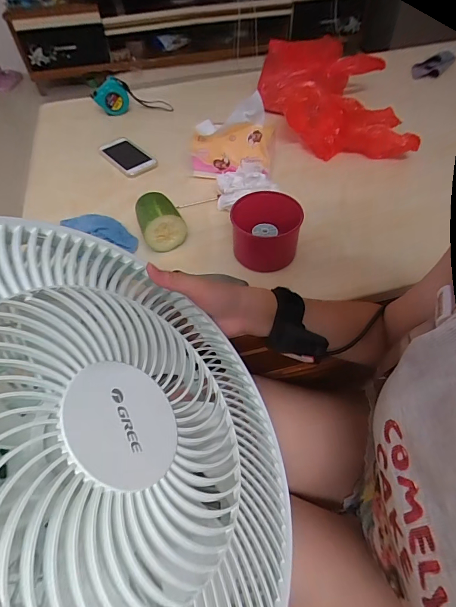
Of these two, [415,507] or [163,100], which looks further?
[163,100]

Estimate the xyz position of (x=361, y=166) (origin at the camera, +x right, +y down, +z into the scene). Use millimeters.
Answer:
(252, -260, 685)

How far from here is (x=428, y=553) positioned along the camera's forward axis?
248mm

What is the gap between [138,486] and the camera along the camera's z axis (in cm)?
22.0

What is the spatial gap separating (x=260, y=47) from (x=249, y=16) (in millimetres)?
139

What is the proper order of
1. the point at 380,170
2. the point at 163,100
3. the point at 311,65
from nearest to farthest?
the point at 380,170 < the point at 311,65 < the point at 163,100

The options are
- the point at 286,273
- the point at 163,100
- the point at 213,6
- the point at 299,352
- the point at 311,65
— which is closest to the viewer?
the point at 299,352

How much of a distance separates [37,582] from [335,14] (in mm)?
2210

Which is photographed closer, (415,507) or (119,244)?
(415,507)

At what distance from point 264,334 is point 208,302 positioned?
0.084m

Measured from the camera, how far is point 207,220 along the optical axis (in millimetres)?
613

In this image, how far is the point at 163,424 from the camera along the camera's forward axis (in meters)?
0.261

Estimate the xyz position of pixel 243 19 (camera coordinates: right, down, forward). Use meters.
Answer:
(0.075, -1.352, 1.725)

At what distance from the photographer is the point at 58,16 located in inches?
64.46

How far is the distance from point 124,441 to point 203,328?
0.175 m

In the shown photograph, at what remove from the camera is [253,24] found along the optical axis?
1729 mm

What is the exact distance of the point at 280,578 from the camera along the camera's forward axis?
26.4cm

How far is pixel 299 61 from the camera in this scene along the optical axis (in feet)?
2.568

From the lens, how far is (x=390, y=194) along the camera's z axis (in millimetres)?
628

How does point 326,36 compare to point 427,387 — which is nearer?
point 427,387

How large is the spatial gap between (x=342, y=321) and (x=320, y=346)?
0.067 m

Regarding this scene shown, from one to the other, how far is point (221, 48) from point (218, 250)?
169.6 cm

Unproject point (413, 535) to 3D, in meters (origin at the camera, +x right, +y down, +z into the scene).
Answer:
(0.135, 0.169, 0.264)
